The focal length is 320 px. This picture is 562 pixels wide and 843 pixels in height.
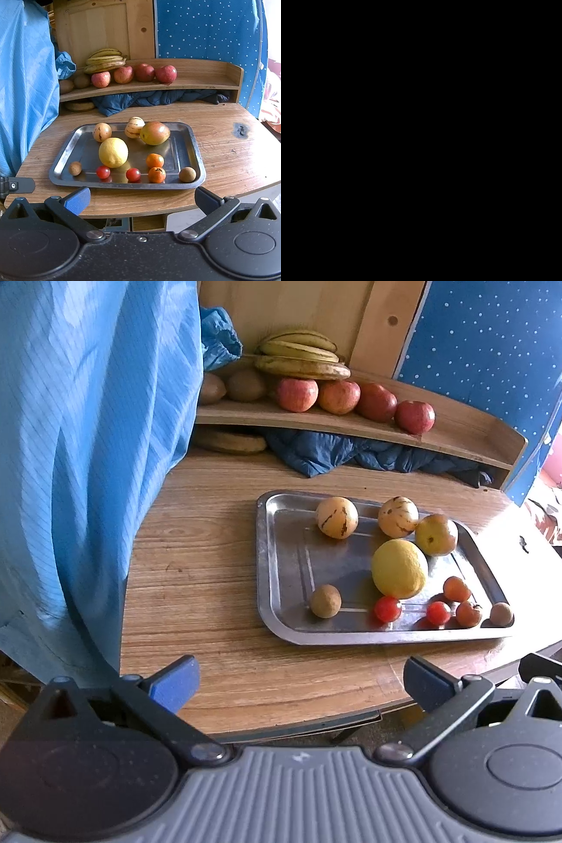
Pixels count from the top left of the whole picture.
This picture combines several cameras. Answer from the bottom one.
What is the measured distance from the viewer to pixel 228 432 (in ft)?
1.41

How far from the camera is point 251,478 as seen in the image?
407mm

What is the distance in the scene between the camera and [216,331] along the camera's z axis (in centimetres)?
33.6

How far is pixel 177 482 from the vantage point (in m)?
0.38

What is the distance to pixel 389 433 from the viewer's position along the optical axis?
45.4 centimetres

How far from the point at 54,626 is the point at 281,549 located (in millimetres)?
246

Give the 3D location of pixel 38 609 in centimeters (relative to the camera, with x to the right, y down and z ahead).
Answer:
(-22.3, 3.8, 22.9)

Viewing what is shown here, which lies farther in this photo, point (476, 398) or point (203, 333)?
point (476, 398)

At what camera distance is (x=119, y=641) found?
0.23m

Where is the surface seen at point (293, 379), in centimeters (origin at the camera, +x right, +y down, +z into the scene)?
(1.5, -25.3, 39.4)

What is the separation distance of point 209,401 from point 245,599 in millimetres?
293

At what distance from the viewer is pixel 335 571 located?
0.32 meters

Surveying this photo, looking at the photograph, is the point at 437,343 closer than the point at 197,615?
No

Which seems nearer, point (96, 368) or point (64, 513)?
point (96, 368)

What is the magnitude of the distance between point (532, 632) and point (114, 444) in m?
0.50

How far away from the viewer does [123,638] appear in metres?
0.22

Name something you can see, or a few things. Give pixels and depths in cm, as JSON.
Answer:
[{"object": "yellow lemon", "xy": [399, 569], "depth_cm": 27.0}, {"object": "steel tray", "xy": [282, 558], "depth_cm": 31.5}]

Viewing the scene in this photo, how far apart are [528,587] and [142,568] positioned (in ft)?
1.60
